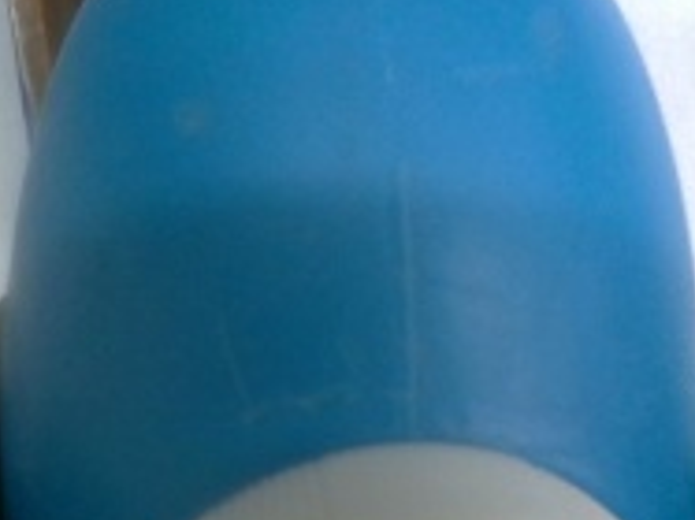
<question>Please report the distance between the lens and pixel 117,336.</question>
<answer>7.1 centimetres</answer>
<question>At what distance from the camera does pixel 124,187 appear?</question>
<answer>7.3 centimetres</answer>
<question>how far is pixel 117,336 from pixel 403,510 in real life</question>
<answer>2.9 centimetres</answer>
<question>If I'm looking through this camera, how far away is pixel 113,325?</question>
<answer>7.1 centimetres</answer>
